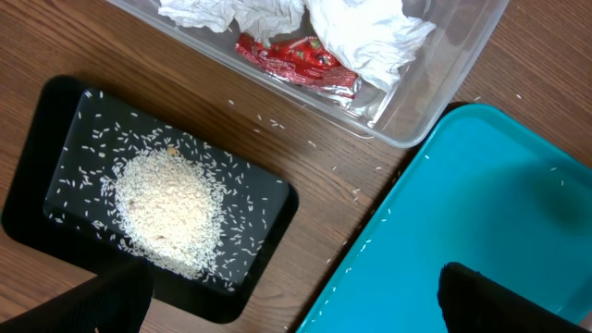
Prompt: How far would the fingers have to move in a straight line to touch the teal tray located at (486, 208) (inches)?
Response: 13.6 in

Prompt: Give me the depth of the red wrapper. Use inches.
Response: 11.5 in

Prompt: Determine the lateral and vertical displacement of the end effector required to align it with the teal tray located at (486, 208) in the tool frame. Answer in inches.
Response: right: 8.9 in and down: 5.1 in

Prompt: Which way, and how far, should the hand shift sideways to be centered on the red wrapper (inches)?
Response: right: 0.1 in

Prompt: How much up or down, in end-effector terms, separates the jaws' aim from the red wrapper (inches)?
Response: up: 1.4 in

